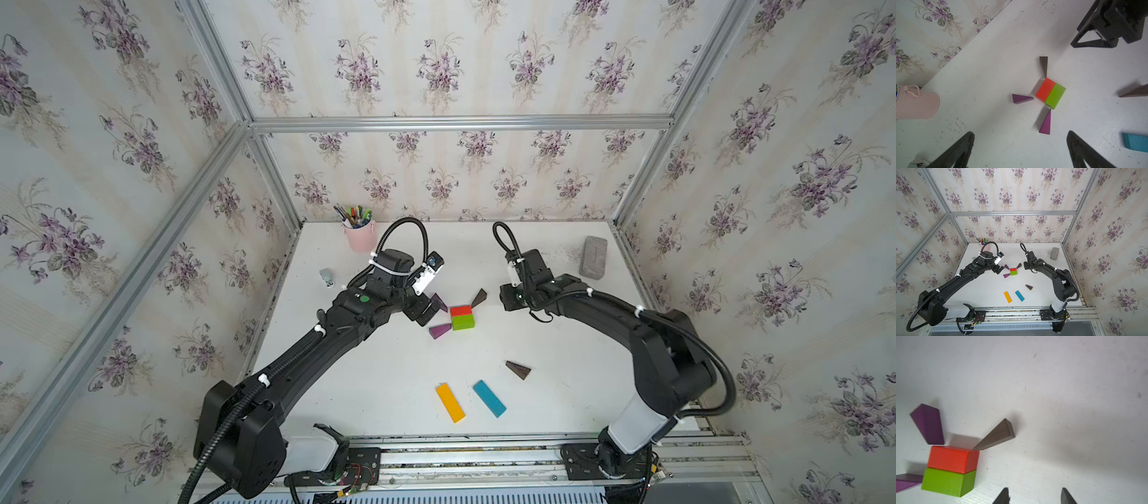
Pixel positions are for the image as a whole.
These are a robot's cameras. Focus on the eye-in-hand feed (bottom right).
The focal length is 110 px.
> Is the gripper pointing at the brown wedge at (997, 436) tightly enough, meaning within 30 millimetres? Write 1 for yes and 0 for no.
0
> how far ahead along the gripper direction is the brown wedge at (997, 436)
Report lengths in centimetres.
7.5 centimetres
